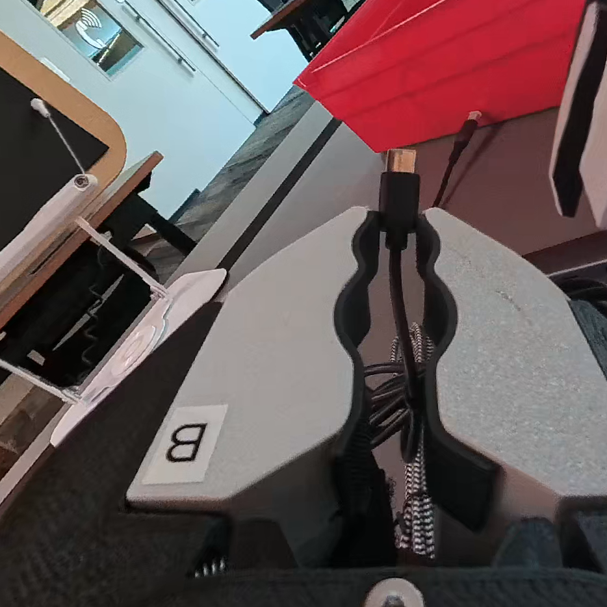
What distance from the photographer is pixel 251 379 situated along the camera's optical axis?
8.9 centimetres

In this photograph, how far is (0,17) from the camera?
4.285m

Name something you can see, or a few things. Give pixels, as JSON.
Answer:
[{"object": "black cable plug", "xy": [400, 193]}]

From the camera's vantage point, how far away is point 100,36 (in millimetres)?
4618

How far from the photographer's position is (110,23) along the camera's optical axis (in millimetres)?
4654

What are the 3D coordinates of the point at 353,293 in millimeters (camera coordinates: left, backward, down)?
(-11, -107, -3)

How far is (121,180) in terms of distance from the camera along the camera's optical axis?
186.0cm

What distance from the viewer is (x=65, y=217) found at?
1.777ft

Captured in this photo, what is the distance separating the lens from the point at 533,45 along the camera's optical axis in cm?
28.2

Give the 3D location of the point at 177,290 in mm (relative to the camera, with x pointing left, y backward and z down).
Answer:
(141, -671, -23)

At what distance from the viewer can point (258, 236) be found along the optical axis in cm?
60.3
